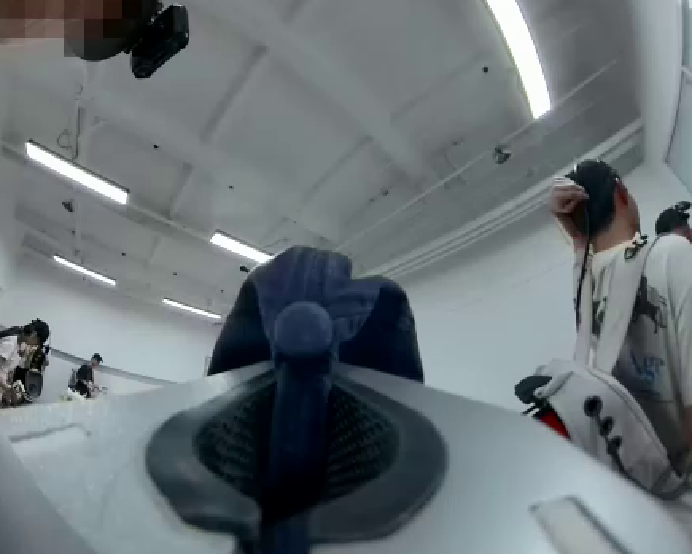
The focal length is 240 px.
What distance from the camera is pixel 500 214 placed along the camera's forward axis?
236.7cm

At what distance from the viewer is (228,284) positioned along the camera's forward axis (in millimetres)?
4575

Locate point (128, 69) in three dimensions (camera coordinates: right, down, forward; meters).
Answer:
(-2.134, -2.046, 1.238)

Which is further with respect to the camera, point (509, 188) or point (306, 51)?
point (509, 188)

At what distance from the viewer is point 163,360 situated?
430.8 cm

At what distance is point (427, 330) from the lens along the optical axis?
9.823 feet

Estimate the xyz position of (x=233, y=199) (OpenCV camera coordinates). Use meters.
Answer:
(-1.549, -1.050, 2.949)

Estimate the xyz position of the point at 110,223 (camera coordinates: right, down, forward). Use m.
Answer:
(-3.766, -0.743, 2.695)

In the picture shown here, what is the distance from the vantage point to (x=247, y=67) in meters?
1.647

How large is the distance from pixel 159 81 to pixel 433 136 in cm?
317.8

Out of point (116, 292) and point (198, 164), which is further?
point (116, 292)

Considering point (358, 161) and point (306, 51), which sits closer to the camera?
point (306, 51)

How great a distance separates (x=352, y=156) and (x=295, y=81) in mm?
1133

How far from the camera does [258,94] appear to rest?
190.8cm

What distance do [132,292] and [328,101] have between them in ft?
17.315

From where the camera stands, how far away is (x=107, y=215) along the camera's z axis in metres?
2.555

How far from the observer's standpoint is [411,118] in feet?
7.771

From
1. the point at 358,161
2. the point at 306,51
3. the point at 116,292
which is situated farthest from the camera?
the point at 116,292

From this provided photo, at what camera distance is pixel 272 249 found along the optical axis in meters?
3.952

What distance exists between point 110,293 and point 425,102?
6576 mm

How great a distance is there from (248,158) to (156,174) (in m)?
1.318

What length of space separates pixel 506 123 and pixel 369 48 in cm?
196.1

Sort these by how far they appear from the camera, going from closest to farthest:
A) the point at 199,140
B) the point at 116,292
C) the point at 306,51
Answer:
the point at 306,51
the point at 199,140
the point at 116,292
